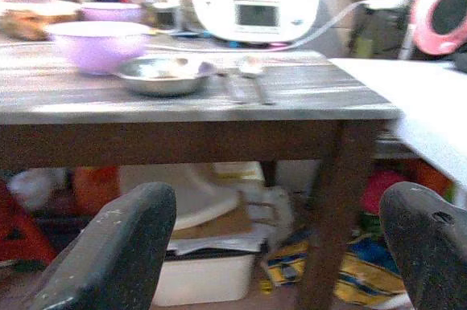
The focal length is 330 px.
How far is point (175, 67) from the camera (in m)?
0.499
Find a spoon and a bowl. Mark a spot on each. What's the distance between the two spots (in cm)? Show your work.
Spoon: pixel (250, 67), depth ≈ 55.6 cm
Bowl: pixel (143, 81), depth ≈ 41.3 cm
Gap across the image ≈ 15.0 cm
Depth gap = 55.6 - 41.3 = 14.3 cm
Total distance = √(gap across the image² + depth gap²) = √(15.0² + 14.3²) = 20.7 cm
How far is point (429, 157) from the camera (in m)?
0.398
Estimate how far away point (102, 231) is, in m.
0.068
